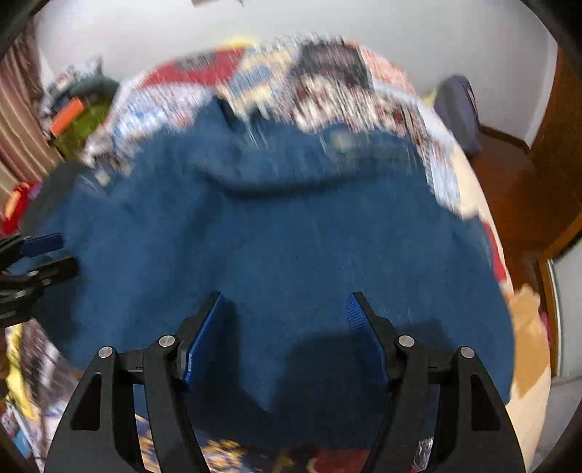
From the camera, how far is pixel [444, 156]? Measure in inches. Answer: Estimated at 10.2 inches.
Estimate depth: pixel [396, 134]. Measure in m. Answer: About 0.265 metres from the camera.
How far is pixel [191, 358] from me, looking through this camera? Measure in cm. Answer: 6.6 centimetres from the camera.
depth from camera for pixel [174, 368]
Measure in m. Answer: I'd say 0.061 metres.
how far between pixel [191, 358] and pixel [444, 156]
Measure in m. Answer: Roughly 0.378 metres.
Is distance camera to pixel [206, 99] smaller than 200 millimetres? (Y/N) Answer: N
